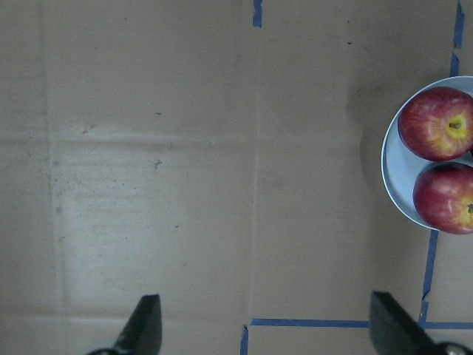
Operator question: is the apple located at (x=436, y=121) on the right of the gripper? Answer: yes
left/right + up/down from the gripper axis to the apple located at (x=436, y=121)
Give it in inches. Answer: right 7.3 in, up 3.8 in
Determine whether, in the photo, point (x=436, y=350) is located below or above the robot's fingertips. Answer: below
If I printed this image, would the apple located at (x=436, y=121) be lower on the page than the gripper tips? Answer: no
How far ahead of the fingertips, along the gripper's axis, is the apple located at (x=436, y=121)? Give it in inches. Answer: 7.7 in
